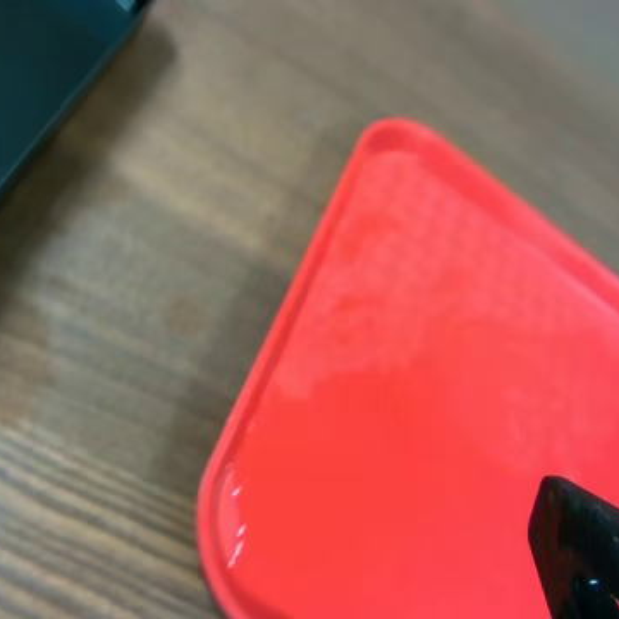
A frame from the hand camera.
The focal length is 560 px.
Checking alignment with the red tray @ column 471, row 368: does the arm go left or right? Right, judging by the image.
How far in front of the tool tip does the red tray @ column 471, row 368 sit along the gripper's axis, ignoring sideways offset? Close to 0.194 m.
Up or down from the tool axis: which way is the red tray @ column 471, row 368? The gripper should go down.
